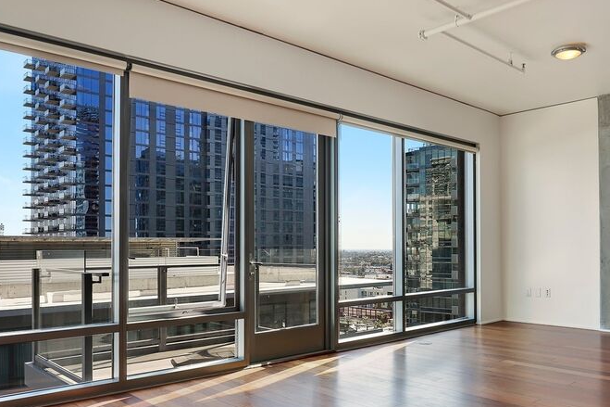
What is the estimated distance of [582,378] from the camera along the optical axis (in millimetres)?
4360

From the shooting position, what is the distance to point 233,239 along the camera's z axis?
16.1 ft

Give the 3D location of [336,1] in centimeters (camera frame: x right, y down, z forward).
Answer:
(24, -152, 423)

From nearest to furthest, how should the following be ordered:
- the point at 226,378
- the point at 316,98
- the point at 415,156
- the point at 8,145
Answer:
the point at 8,145 < the point at 226,378 < the point at 316,98 < the point at 415,156

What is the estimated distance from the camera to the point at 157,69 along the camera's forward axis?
13.9ft

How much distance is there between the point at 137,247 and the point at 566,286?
5.40 metres

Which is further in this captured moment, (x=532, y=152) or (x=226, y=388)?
(x=532, y=152)

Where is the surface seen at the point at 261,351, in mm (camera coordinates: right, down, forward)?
(-383, 1323, 4969)

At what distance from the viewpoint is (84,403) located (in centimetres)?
380

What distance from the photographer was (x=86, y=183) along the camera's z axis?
13.4ft

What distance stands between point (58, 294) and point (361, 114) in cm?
337

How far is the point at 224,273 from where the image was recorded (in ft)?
15.9

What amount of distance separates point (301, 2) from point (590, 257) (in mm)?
4879

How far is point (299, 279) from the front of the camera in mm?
5350

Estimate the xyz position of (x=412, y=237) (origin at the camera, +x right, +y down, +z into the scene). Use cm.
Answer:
(130, 41, 665)

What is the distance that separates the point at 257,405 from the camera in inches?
147

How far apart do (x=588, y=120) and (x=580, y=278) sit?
1.99 meters

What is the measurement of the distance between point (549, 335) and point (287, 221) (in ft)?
11.4

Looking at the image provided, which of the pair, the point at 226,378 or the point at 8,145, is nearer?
the point at 8,145

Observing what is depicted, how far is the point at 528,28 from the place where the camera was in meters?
4.70

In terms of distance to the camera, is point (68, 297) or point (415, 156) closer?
point (68, 297)

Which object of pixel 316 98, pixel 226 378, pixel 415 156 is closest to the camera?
pixel 226 378

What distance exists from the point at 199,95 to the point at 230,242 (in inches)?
50.5
